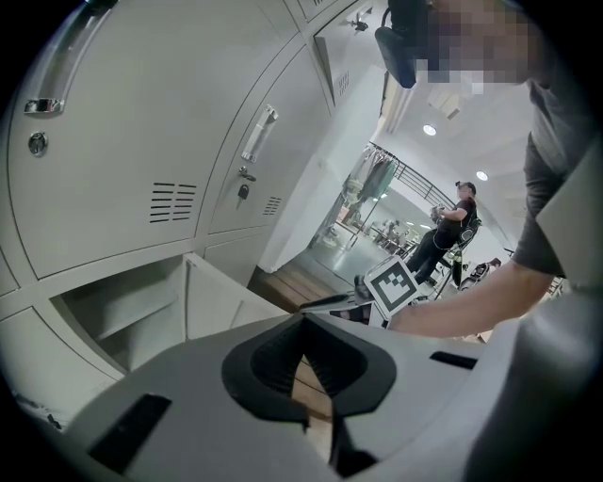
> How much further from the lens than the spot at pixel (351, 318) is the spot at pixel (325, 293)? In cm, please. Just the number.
67.8
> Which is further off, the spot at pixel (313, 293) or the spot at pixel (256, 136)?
spot at pixel (313, 293)
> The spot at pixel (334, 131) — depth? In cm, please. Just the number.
43.4
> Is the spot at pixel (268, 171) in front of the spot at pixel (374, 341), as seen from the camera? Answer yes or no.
no
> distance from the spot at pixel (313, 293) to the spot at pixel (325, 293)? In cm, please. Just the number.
10.5
